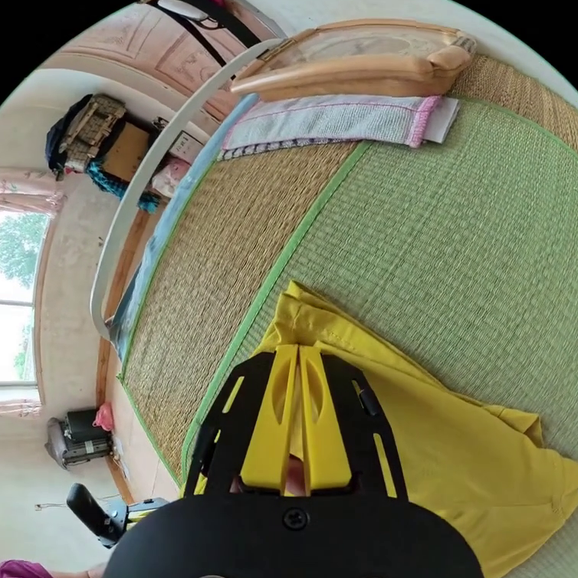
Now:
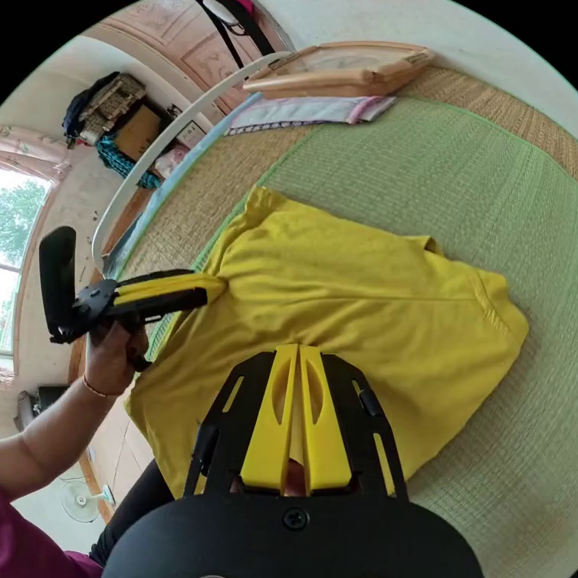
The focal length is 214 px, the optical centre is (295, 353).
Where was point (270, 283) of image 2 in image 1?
hidden
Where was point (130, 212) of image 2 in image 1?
[137, 233]
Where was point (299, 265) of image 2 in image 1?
hidden
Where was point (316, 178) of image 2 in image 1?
[378, 266]
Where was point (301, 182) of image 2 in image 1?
[354, 272]
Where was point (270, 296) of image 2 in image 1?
hidden
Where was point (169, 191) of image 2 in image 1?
[163, 245]
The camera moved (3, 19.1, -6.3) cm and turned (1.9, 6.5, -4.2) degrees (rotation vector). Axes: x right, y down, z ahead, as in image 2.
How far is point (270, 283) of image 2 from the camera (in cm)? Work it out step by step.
In image 1: hidden, so can't triangulate
Depth by eye ~ 21.8 cm
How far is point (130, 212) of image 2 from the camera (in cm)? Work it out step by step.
In image 1: (137, 233)
Lens distortion: too large to triangulate
Depth by eye ~ 169.6 cm
